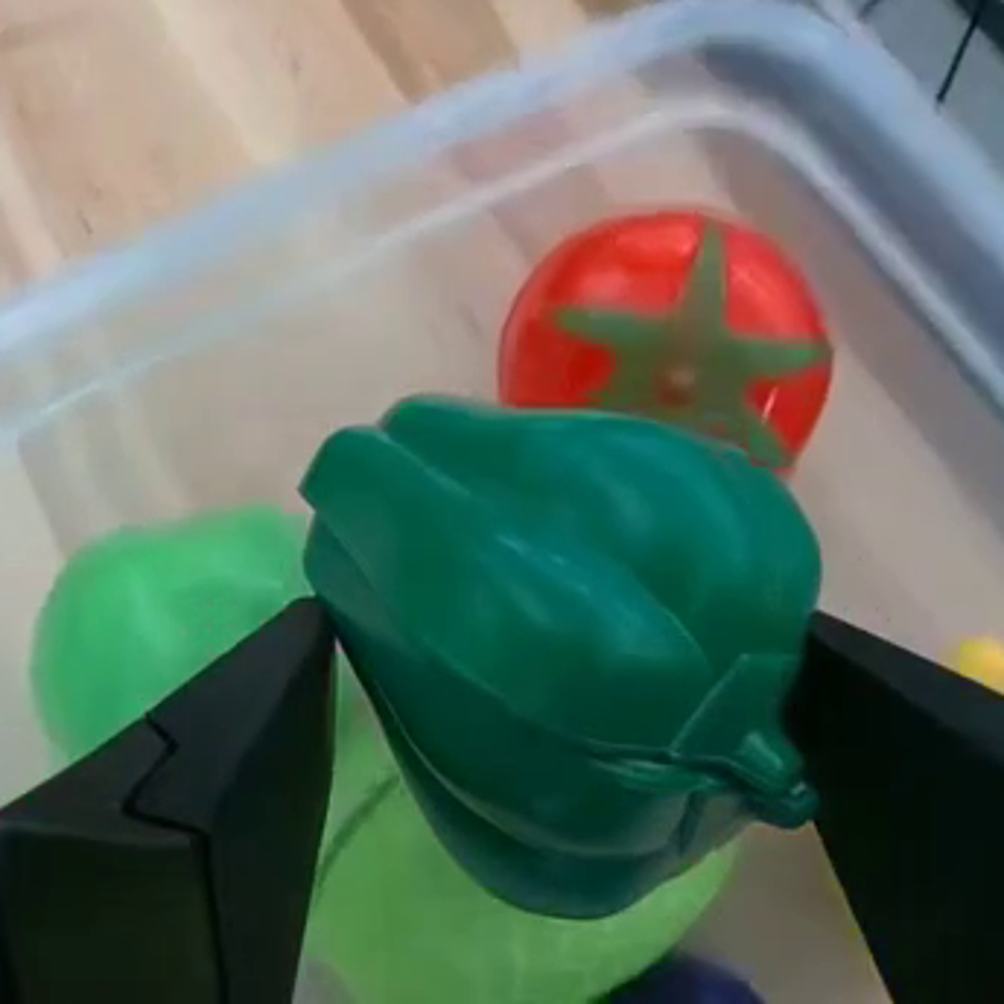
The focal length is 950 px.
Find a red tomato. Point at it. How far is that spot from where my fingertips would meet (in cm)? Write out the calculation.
Where the fingertips would meet: pixel (554, 648), depth ~ 10.9 cm
Red tomato: pixel (661, 328), depth ~ 14.6 cm
Forward = object depth - fingertip depth = 14.6 - 10.9 = 3.7 cm
Right of the fingertips ~ 2.0 cm
Down from the fingertips ~ -4.3 cm
Total distance = sqrt(forward**2 + right**2 + down**2) = sqrt(3.7**2 + 2.0**2 + (-4.3)**2) = 6.0 cm
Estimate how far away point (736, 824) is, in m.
0.091
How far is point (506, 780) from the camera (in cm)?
8.5
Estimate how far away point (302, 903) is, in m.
0.089
